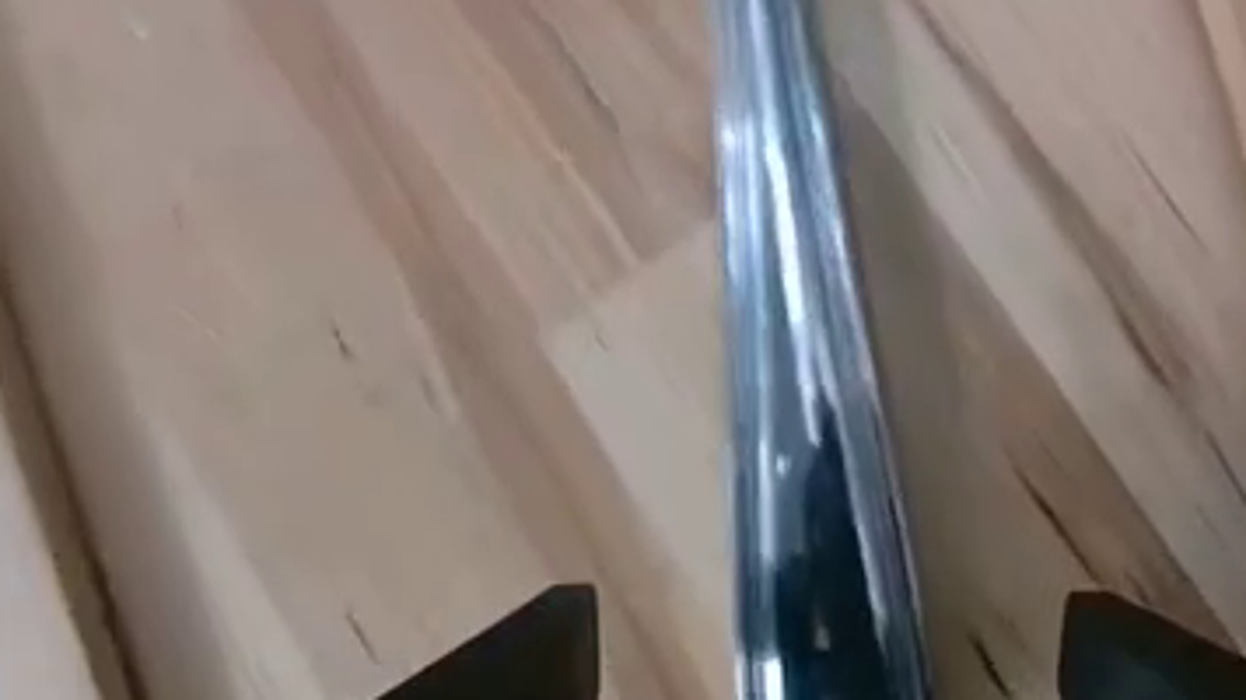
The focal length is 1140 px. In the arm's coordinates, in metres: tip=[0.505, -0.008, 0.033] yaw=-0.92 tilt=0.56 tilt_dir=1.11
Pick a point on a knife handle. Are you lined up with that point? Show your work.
Knife handle: pixel (803, 488)
Going straight down, the gripper lands at: (854, 660)
Offset right in the picture ≈ -0.005 m
Offset up in the picture ≈ 0.018 m
Picture right, in the arm's axes = (cos(yaw), sin(yaw)) = (cos(-0.92), sin(-0.92)) = (0.606, -0.796)
Picture up, in the arm's axes = (-sin(yaw), cos(yaw)) = (0.796, 0.606)
Move = offset right · picture right + offset up · picture up = -0.005 · (0.606, -0.796) + 0.018 · (0.796, 0.606) = (0.011, 0.015) m
New position = tip + move = (0.505, -0.008) + (0.011, 0.015) = (0.516, 0.007) m
Distance to move = √(0.011² + 0.015²) = 0.019 m
Lined up (within 0.02 m)? 0.019 < 0.02, so yes
